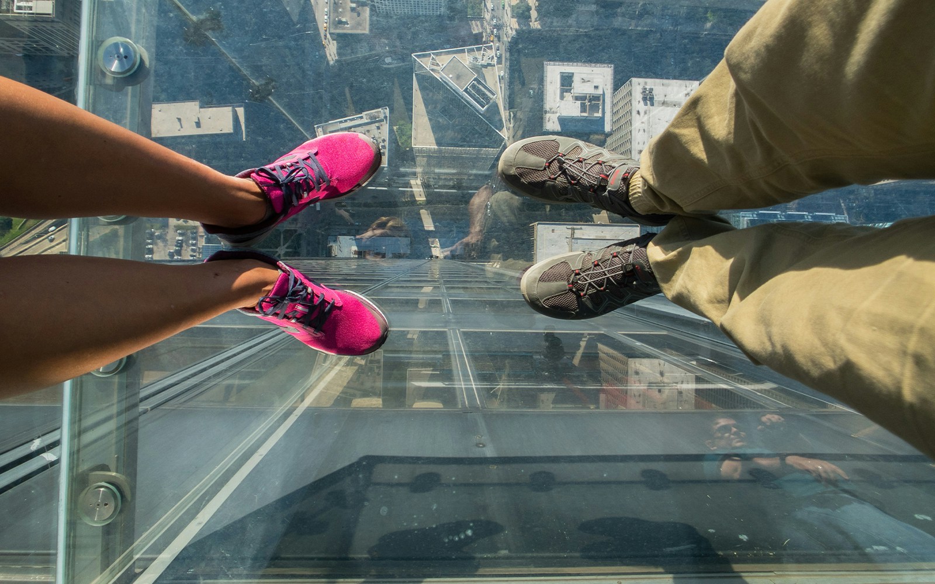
Q: Estimate depth: the pink sneaker at [316, 311]. Answer in m. Tell me briefly.
A: The estimated depth of the pink sneaker at [316, 311] from the camera is 0.677 m.
Q: Length of the pink sneaker at [316, 311] (longest side) in m? Tell me briefly.
A: Measured along its longest side, the pink sneaker at [316, 311] is about 0.263 m.
Q: Grasp planning: width of the gray hiking shoe at [572, 175] in m? Tell me briefly.
A: The width across the gray hiking shoe at [572, 175] works out to 0.093 m.
Q: width of the pink sneaker at [316, 311] in m? Tell me briefly.
A: The pink sneaker at [316, 311] is approximately 0.078 m in width.
